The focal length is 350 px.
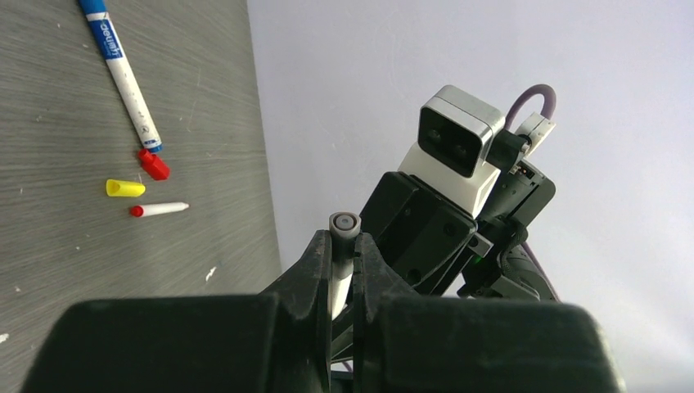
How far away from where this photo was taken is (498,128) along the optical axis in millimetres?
192

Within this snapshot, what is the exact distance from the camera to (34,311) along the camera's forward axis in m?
0.203

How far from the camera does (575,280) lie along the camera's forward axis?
0.688 m

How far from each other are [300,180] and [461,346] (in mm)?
677

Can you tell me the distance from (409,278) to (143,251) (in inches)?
9.18

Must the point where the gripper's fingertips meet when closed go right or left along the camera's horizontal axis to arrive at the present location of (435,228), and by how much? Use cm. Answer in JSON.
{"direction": "right", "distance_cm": 5.3}

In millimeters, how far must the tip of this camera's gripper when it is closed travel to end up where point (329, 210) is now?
555

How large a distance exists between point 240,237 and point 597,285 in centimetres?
67.8

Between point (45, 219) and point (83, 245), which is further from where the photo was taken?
point (83, 245)

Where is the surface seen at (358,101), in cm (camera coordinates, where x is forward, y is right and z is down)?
(67.9, 2.2, -18.6)

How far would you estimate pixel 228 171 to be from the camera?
19.46 inches

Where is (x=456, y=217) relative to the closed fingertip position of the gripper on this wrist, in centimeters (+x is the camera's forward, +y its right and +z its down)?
(4.7, 6.3, -0.7)

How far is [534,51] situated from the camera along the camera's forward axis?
2.133 ft

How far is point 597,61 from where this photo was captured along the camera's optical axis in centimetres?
64.4

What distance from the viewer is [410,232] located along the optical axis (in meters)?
0.213

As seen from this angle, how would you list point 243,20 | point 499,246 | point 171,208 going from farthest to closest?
1. point 243,20
2. point 171,208
3. point 499,246

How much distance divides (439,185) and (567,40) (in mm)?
616

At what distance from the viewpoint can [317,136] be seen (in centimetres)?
69.0

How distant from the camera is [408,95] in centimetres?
67.3

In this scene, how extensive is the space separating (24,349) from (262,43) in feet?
2.009

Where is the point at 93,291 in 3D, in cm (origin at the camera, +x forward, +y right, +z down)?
(24.5, -17.7, 6.5)

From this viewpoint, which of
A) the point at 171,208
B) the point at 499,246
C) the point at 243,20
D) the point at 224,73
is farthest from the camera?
the point at 243,20

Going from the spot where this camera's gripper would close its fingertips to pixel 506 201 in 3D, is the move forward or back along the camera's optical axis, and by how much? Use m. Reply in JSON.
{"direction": "forward", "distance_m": 0.122}

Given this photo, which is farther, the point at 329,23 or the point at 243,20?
the point at 329,23

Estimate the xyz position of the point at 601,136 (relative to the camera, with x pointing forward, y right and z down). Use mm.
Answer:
(658, 478, -117)

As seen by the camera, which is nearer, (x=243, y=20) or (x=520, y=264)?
(x=520, y=264)

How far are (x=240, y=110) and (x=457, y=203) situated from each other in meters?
0.442
